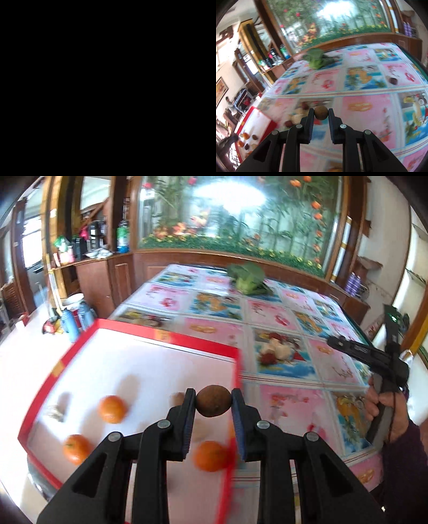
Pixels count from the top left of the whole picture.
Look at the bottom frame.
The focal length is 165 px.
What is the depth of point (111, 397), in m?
0.146
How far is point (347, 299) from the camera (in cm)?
104.7
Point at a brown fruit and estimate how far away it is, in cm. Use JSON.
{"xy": [213, 401], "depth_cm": 10.3}
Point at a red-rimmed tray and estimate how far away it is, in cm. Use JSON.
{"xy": [171, 335], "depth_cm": 24.2}
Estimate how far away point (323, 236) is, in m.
0.916
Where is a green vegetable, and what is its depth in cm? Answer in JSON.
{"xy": [247, 279], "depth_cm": 43.1}
